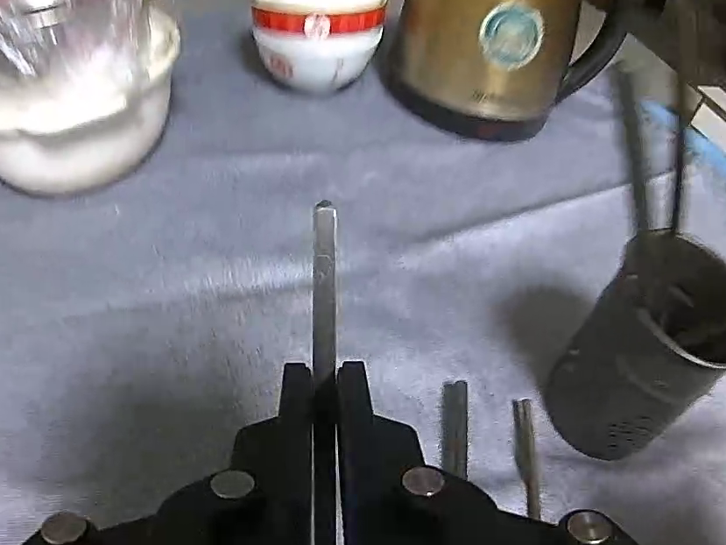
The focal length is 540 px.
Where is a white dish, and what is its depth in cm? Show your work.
Position in the image: (303, 64)
Edges: (262, 61), (371, 60)
Size in pixels = √((371 - 262)² + (61 - 60)²) = 109 px
Actual size ≈ 9.2 cm
Depth = focal length · actual size / size in pixels = 540 · 9.2 / 109 = 45.6 cm
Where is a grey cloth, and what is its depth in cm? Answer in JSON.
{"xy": [25, 360], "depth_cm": 26.1}
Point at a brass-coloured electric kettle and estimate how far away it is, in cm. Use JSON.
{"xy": [482, 40], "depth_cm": 37.4}
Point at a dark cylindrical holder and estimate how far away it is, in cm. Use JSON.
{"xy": [623, 380], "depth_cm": 20.4}
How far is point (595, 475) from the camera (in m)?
0.232
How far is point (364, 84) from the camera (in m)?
0.485
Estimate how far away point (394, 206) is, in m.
0.368
